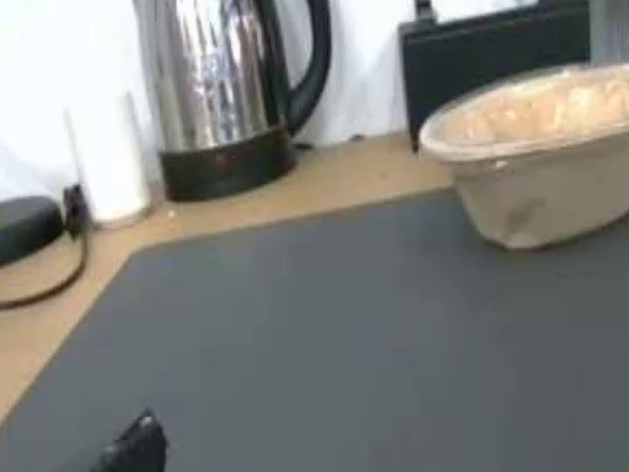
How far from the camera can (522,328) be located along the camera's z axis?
0.374m

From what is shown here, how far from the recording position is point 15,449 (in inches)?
14.80

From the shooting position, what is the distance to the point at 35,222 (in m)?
0.733

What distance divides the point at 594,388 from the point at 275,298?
0.233 metres

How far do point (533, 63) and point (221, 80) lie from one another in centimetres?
32.8

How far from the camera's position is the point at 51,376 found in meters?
0.449

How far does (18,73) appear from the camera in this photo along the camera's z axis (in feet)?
2.980

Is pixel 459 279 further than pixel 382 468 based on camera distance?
Yes

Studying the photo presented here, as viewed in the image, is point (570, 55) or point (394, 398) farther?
point (570, 55)

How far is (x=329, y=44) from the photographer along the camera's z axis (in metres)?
0.811

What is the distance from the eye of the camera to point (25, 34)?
89.8cm

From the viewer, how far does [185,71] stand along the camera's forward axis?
2.458 feet

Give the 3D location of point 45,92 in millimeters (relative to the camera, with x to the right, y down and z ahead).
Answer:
(-316, -126, 911)

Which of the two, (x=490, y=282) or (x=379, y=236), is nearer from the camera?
(x=490, y=282)

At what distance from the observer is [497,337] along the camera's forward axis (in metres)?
0.373

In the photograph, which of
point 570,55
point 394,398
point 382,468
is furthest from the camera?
point 570,55

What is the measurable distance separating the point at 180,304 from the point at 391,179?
10.10 inches

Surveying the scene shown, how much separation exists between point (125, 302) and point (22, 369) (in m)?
0.088

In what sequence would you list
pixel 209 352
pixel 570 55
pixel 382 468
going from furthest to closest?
pixel 570 55 > pixel 209 352 > pixel 382 468

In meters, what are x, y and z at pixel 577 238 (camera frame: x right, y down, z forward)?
(0.181, 0.001, 0.470)

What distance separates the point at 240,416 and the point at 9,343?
0.239 m

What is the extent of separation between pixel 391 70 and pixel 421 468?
2.085 feet

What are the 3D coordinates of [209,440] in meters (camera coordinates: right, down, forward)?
(-0.048, 0.074, 0.343)
